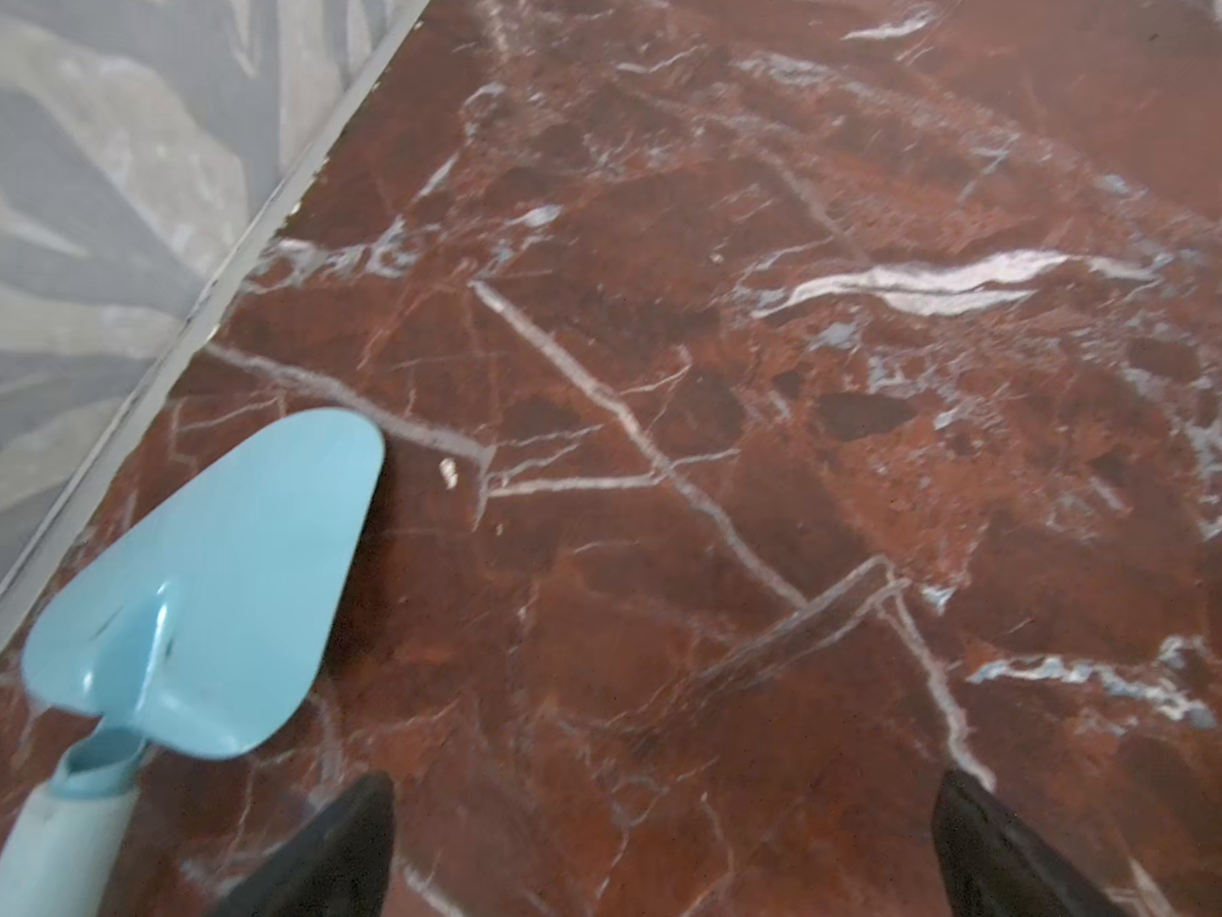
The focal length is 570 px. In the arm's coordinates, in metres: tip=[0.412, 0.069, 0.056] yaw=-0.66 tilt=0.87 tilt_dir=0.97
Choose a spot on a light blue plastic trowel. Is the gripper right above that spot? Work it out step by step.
Light blue plastic trowel: pixel (178, 642)
Going straight down, the gripper lands at: (669, 791)
Error right in the picture ≈ -0.108 m
Error up in the picture ≈ 0.030 m
Picture right, in the arm's axes = (cos(yaw), sin(yaw)) = (cos(-0.66), sin(-0.66)) = (0.790, -0.613)
Picture up, in the arm's axes = (-sin(yaw), cos(yaw)) = (0.613, 0.790)
Move = error right × picture right + error up × picture up = -0.108 × (0.790, -0.613) + 0.030 × (0.613, 0.790) = (-0.067, 0.090) m
Target = tip + move = (0.412, 0.069) + (-0.067, 0.090) = (0.345, 0.159) m
Distance to move = √((-0.067)² + 0.090²) = 0.112 m
Lined up (within 0.02 m)? 0.112 ≥ 0.02, so no
